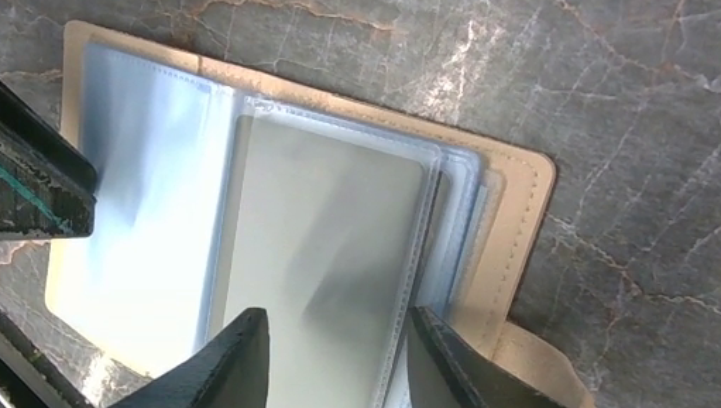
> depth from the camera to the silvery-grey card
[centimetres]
16.4
